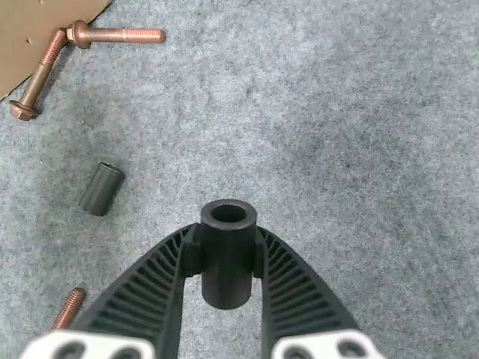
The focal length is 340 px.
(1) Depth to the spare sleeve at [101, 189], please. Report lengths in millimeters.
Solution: ~234 millimeters
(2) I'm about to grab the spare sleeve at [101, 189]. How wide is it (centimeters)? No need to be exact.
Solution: ~2 centimeters
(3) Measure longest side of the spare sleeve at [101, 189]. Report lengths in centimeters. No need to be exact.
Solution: ~4 centimeters
